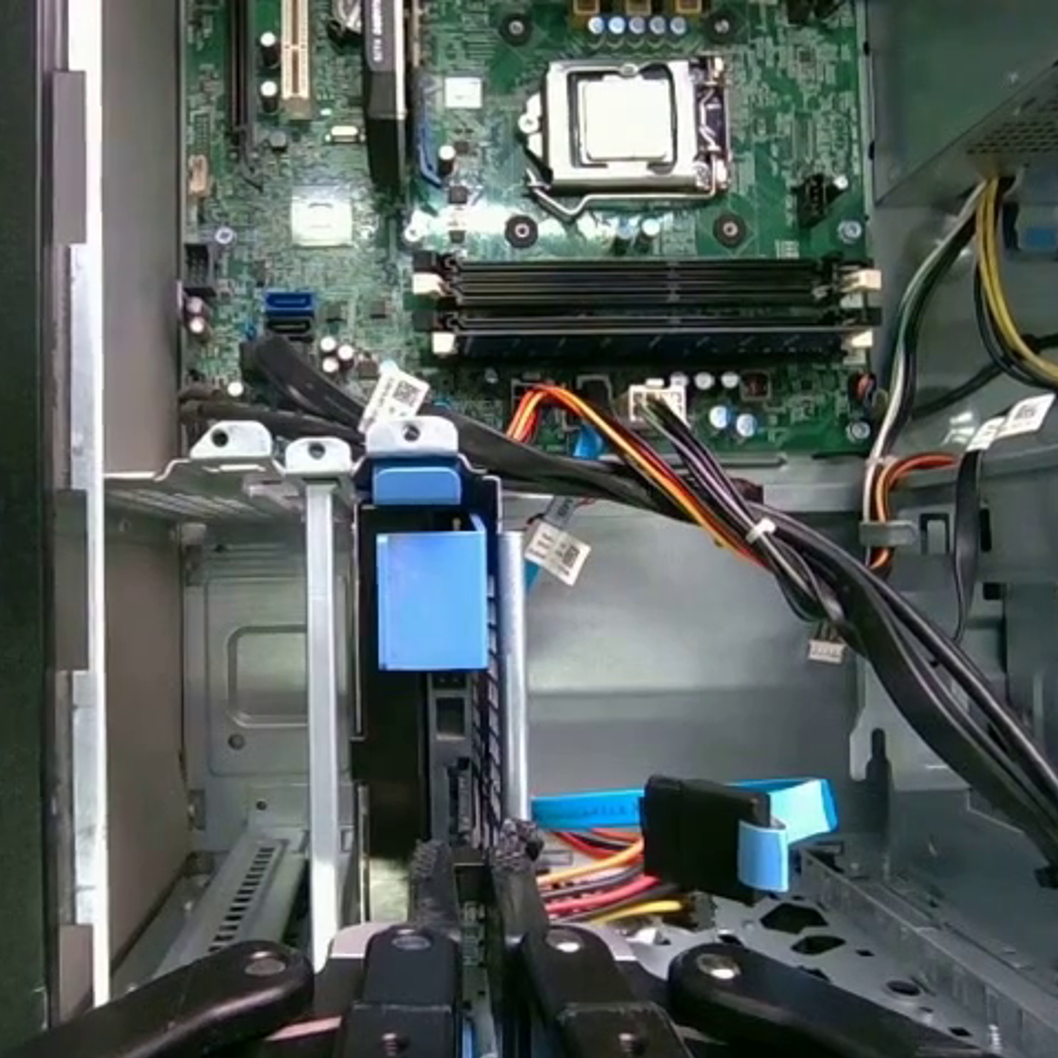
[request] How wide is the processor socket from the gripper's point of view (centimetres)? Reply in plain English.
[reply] It's about 4.9cm across.
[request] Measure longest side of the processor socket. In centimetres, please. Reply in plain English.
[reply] I'd guess 7.4cm.
